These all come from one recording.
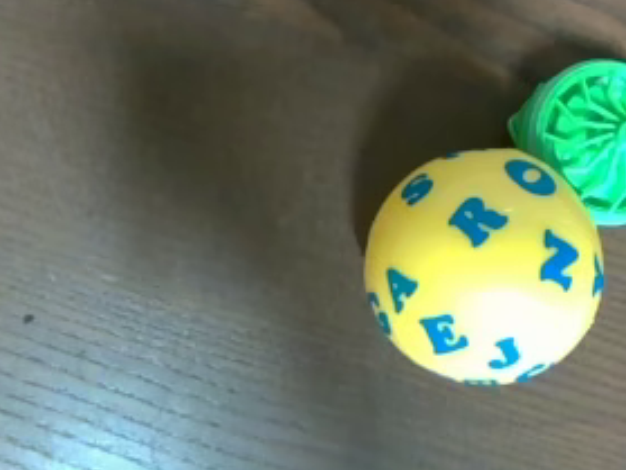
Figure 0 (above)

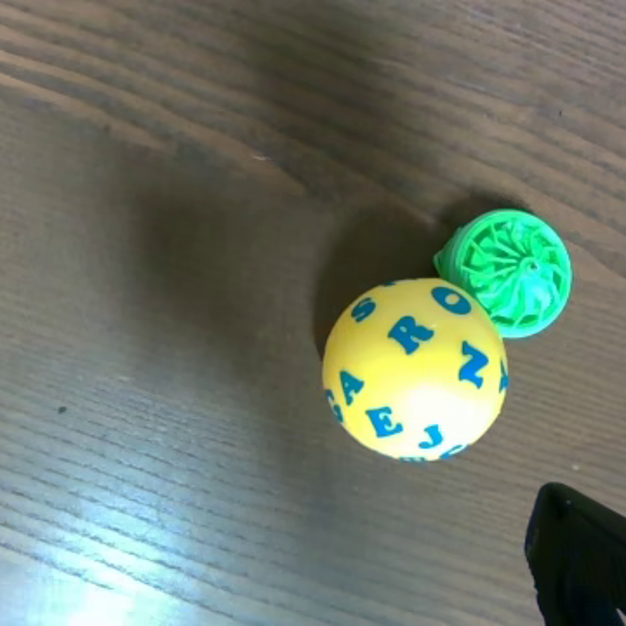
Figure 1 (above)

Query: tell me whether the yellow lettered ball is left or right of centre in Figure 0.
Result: right
